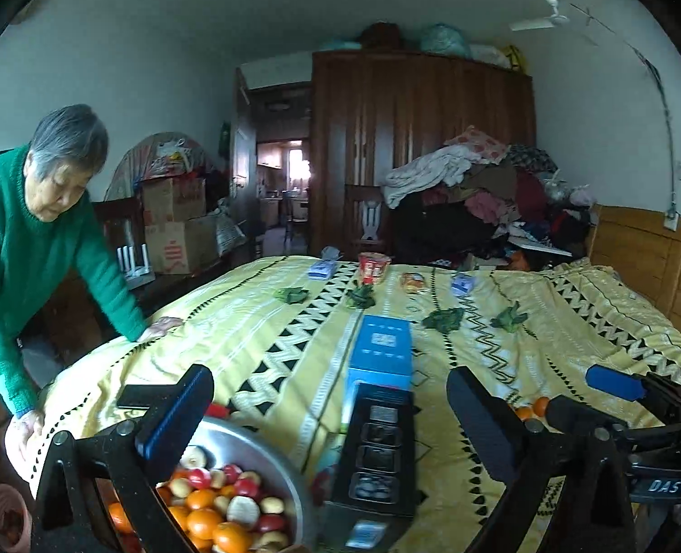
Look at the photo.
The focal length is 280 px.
Between the spot at pixel <470, 182> and the metal bowl at <284, 466>, what's closest to the camera? The metal bowl at <284, 466>.
Distance of the phone at <139, 400> from the lens? 38 centimeters.
From the camera's point of view, how much farther is the red cup at <373, 266> than the spot at pixel <392, 501>? 95 centimeters.
Can you tell how far the spot at pixel <169, 139> is from the camera? 165 centimeters.
What's the distance to the spot at pixel <326, 90> from the camera position? 200 centimeters.
Camera distance of the spot at pixel <484, 147>? 162 centimeters.
